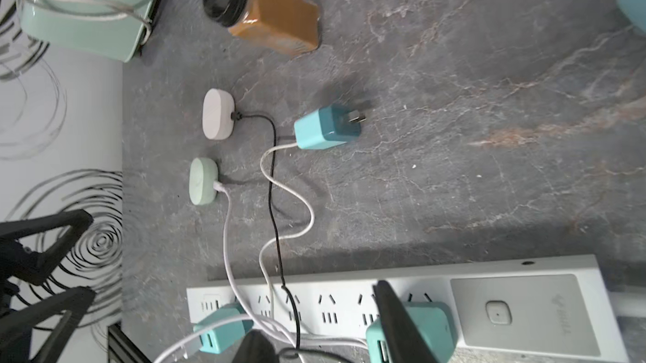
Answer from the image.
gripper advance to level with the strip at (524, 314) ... 62 millimetres.
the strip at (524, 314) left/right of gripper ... Right.
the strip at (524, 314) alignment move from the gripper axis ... Right 119 millimetres / down 70 millimetres.
